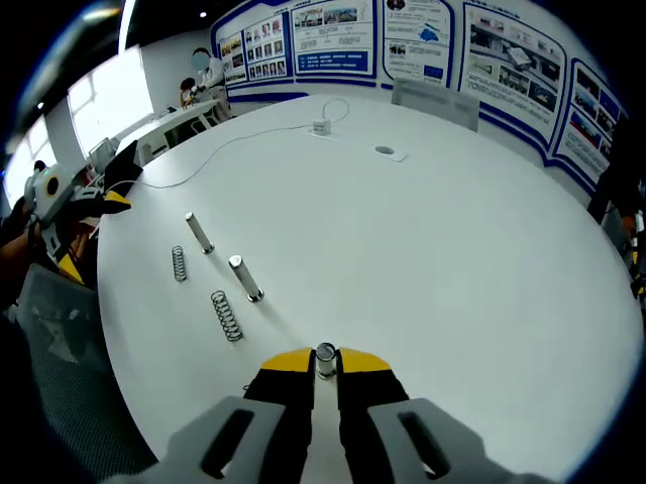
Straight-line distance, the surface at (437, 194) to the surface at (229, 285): 12.8 inches.
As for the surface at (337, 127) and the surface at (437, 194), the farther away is the surface at (337, 127).
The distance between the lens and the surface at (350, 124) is 20.8 inches.
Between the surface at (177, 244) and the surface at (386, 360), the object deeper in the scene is the surface at (177, 244).
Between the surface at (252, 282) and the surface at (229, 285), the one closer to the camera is the surface at (252, 282).
